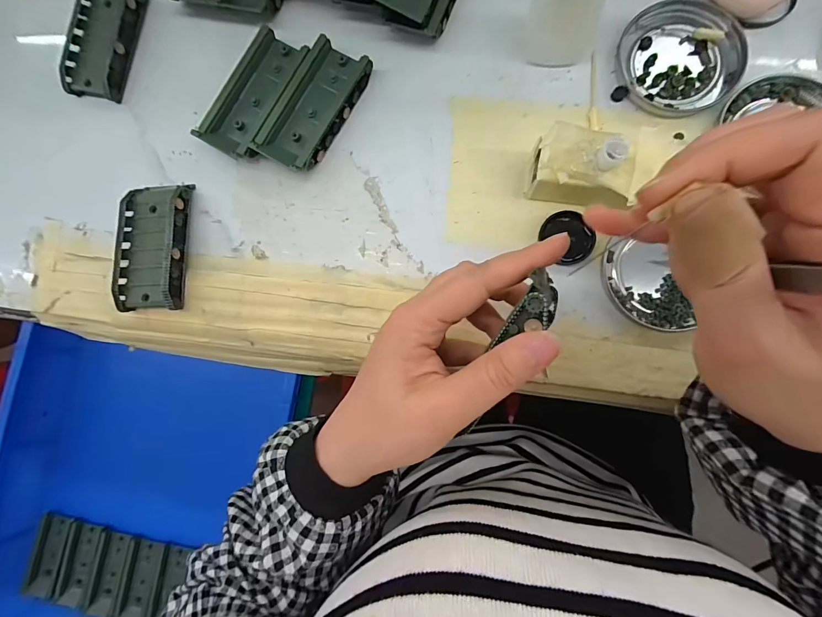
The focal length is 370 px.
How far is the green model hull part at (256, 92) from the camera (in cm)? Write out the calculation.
Edges: (272, 30), (213, 147)
True size ~ 9.7 cm
Apparent size = sqrt((272 - 213)**2 + (147 - 30)**2) = 131 px
Distance from the camera = focal length * true size / apparent size = 370 * 9.7 / 131 = 27.4 cm
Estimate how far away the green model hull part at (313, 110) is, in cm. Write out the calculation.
Edges: (347, 55), (280, 163)
True size ~ 9.3 cm
Apparent size = sqrt((347 - 280)**2 + (163 - 55)**2) = 127 px
Distance from the camera = focal length * true size / apparent size = 370 * 9.3 / 127 = 27.1 cm
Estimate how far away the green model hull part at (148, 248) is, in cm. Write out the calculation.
Edges: (158, 186), (146, 308)
True size ~ 9.0 cm
Apparent size = sqrt((158 - 146)**2 + (308 - 186)**2) = 123 px
Distance from the camera = focal length * true size / apparent size = 370 * 9.0 / 123 = 27.1 cm
